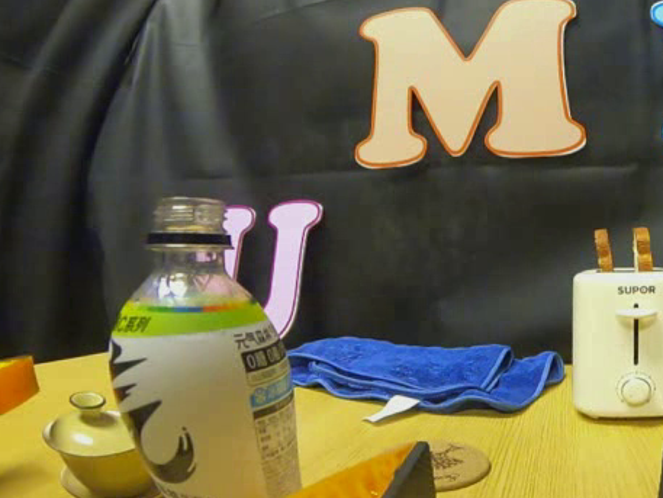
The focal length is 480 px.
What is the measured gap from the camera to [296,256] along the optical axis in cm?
85.3

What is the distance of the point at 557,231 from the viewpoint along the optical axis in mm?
637

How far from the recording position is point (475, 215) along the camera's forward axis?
2.308 feet

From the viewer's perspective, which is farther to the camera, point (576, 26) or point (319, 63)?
point (319, 63)

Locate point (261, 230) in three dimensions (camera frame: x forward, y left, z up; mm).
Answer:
(898, 137, 39)

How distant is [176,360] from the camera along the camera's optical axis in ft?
0.428

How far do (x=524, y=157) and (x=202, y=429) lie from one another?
66.3cm

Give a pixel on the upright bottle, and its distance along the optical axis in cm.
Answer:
(205, 370), 13.3 cm

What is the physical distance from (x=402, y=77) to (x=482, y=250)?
0.366 metres

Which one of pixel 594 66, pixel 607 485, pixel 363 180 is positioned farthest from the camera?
pixel 363 180

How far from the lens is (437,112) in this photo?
0.731 m

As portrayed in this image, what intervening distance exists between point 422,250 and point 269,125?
1.362 ft

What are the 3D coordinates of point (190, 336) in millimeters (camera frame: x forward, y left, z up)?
(136, 45, -28)

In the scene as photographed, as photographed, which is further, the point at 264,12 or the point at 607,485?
the point at 264,12

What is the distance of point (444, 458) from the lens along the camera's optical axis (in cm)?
37.1

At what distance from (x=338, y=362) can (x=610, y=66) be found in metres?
0.648

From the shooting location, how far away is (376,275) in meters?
0.793

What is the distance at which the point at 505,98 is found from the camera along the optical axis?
2.204 ft
